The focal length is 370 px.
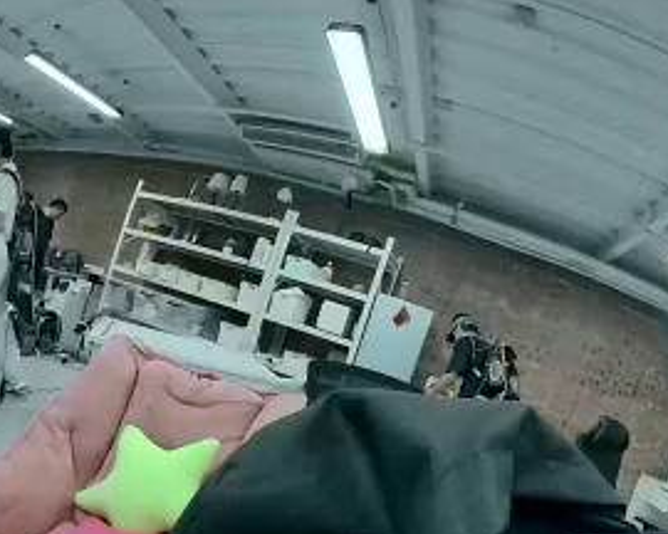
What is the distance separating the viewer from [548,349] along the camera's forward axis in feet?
11.299

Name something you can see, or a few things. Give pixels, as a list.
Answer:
- backpack [374,493]
- seat [1,520]

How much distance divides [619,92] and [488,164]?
4.879ft

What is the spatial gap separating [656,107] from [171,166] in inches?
198.15

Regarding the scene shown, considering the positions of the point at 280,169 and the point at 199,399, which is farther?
the point at 280,169

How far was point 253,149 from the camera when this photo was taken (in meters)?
4.360

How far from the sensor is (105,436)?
0.915 m

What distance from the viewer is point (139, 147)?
524.0 centimetres

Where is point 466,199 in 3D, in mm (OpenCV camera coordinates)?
(1394, -796, 4085)

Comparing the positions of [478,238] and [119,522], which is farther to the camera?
[478,238]

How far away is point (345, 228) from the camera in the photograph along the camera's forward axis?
4.341 meters

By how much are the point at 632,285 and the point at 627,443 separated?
217.9 cm

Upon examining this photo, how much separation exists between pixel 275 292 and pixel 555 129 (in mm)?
2703

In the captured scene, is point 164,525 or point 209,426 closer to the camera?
point 164,525

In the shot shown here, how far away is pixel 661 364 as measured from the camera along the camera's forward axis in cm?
305.0

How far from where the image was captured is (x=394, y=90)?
117.77 inches

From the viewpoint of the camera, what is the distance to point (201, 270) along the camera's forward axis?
427.8cm

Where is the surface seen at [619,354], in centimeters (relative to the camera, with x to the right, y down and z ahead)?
(303.0, 74.0, 321.8)
